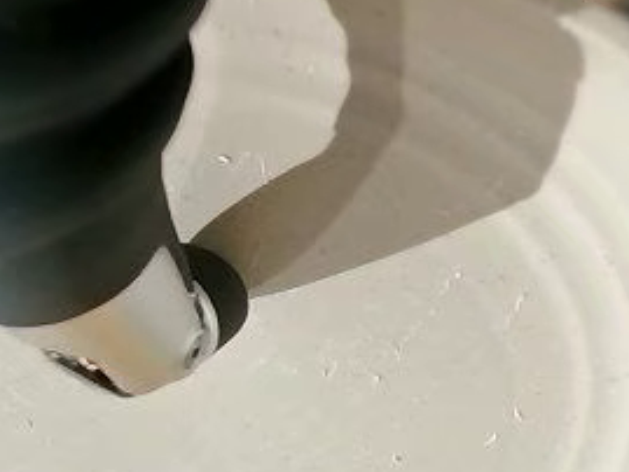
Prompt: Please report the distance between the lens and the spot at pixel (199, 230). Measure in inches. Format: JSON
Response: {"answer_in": 5}

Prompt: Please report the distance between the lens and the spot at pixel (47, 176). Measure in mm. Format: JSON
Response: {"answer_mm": 66}

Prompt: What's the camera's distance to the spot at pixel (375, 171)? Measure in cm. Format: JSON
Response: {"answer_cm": 13}

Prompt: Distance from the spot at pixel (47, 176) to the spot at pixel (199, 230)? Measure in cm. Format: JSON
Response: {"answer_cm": 6}

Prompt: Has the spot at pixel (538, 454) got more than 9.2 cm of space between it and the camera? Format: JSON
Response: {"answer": true}

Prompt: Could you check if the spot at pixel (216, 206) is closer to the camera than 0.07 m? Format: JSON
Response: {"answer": false}

